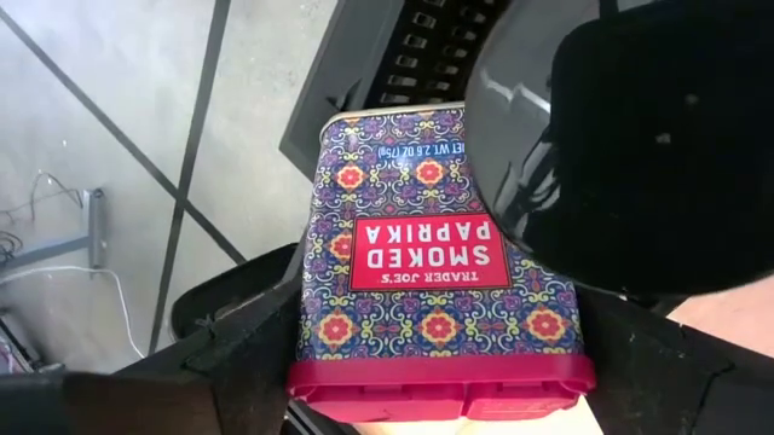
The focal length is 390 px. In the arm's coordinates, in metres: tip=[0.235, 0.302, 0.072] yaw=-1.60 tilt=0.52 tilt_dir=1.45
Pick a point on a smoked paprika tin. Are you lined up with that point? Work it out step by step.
Smoked paprika tin: pixel (443, 260)
Going straight down, the gripper lands at: (426, 289)
Gap right in the image ≈ 0.010 m
Gap up in the image ≈ 0.015 m
Image right, in the arm's axes = (cos(yaw), sin(yaw)) = (cos(-1.60), sin(-1.60)) = (-0.029, -1.000)
Image up, in the arm's axes = (-sin(yaw), cos(yaw)) = (1.000, -0.029)
Move = gap right × image right + gap up × image up = 0.010 × (-0.029, -1.000) + 0.015 × (1.000, -0.029) = (0.015, -0.010) m
Goal = tip + move = (0.235, 0.302) + (0.015, -0.010) = (0.250, 0.292) m
Distance to move = √(0.015² + (-0.010)²) = 0.018 m
Lined up (within 0.02 m)? 0.018 < 0.02, so yes
